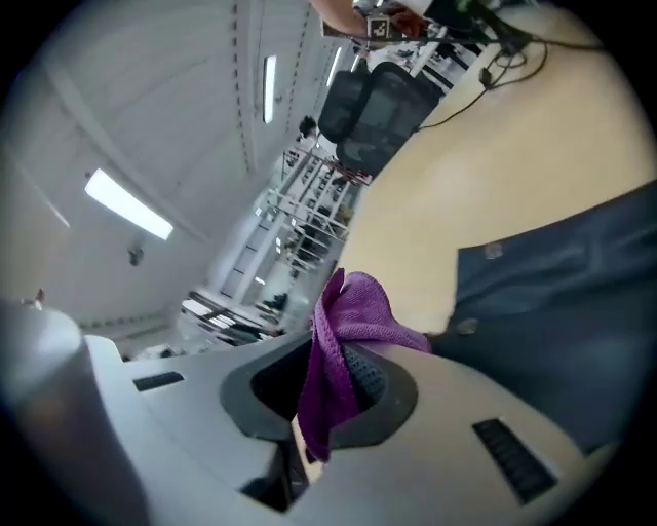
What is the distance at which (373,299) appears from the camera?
114 millimetres

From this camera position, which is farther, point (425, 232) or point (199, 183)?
point (199, 183)

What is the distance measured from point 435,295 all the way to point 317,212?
10.341ft

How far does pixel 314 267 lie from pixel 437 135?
4186mm

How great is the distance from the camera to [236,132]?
2.006m

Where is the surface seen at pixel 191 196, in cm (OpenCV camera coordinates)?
(-208.0, -97.1, 187.0)

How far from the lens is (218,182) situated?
231.0 centimetres

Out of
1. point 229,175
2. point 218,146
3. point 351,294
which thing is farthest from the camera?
point 229,175

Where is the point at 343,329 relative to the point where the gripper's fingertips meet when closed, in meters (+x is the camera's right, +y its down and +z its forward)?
(0.018, -0.008, -0.012)

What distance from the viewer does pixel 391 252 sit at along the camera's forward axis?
322 mm

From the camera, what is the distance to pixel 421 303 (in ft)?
0.619

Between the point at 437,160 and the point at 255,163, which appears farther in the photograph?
the point at 255,163

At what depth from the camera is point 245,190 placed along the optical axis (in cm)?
331.8

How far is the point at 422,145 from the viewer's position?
14.28 inches

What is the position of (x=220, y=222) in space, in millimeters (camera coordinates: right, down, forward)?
(-2284, -800, 2953)

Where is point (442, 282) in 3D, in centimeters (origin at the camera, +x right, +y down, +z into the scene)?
(15.0, 2.9, 17.0)

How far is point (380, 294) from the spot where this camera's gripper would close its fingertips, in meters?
0.057

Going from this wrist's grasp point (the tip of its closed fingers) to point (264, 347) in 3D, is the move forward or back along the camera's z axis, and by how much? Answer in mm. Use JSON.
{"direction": "back", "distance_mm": 32}

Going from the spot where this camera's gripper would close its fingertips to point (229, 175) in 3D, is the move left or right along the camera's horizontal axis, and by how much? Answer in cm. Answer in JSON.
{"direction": "left", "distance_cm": 183.9}

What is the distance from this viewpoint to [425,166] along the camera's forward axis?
1.030 ft

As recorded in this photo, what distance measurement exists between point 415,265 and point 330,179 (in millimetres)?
3671

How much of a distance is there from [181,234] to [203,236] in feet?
1.611

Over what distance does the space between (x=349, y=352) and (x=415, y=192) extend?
1.240ft

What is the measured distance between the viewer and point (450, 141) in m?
0.241

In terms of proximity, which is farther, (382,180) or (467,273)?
(382,180)

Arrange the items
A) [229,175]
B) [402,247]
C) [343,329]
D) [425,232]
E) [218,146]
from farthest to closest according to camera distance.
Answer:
[229,175] → [218,146] → [402,247] → [425,232] → [343,329]

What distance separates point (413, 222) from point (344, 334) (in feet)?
0.940
